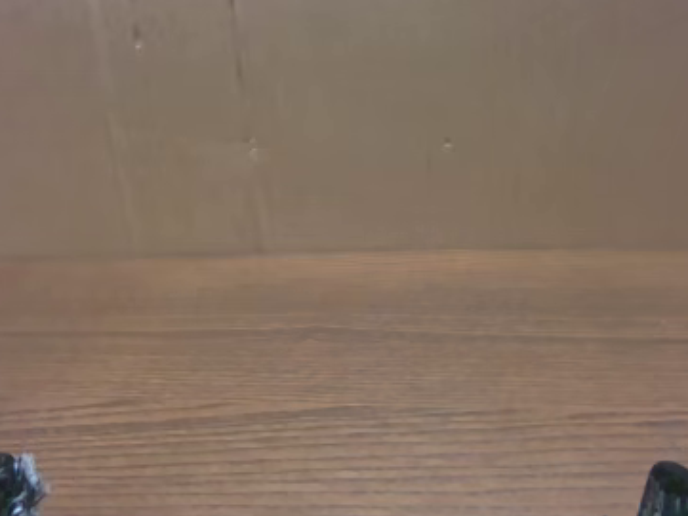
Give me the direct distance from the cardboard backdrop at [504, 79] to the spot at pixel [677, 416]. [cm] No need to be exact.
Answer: around 32 cm
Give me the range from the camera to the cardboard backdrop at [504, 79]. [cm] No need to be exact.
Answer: around 56 cm
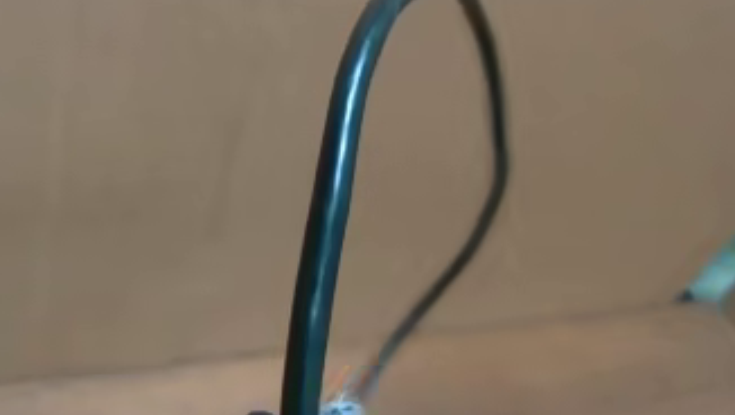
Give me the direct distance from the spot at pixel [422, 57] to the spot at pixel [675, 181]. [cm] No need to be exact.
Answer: around 39 cm
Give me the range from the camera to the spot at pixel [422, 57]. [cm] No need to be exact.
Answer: around 57 cm
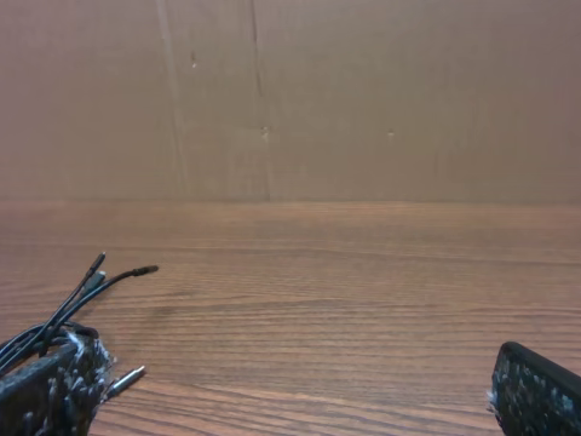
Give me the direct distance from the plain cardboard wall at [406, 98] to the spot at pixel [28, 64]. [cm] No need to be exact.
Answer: around 59 cm
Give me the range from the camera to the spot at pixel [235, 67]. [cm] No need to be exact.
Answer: around 57 cm
